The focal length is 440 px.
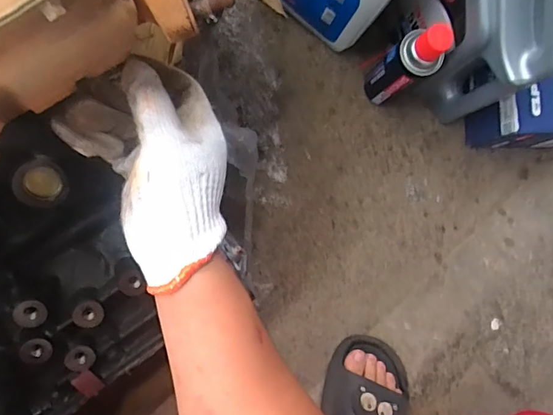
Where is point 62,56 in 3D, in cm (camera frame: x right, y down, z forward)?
(-11.5, -8.1, 23.7)

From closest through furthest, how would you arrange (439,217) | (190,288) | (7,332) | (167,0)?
(167,0), (190,288), (7,332), (439,217)

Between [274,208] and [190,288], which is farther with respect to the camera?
[274,208]

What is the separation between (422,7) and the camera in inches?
22.78

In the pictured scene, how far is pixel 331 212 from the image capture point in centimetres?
66.4

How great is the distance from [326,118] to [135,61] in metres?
0.412

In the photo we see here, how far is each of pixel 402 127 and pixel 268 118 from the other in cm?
21.4

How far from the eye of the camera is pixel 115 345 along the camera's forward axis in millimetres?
402

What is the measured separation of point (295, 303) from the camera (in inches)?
25.95

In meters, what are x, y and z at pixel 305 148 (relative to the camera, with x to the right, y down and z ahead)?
(0.043, -0.089, 0.668)

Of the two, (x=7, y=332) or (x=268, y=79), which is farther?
(x=268, y=79)

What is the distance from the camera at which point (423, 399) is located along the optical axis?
0.628 metres

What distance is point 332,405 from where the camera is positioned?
599mm

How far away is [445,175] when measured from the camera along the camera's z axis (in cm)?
70.4

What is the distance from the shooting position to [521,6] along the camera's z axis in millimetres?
474

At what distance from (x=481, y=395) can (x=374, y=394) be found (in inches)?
7.74

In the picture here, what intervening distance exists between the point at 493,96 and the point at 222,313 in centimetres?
50.4

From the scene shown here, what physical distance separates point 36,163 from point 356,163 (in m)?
0.449

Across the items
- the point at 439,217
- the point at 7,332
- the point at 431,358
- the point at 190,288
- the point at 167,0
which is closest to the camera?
the point at 167,0

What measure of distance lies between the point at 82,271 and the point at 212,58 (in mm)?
311

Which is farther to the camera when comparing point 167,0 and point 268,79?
point 268,79

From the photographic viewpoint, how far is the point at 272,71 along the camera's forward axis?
0.665 meters

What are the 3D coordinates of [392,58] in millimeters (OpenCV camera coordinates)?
(150, -192, 569)
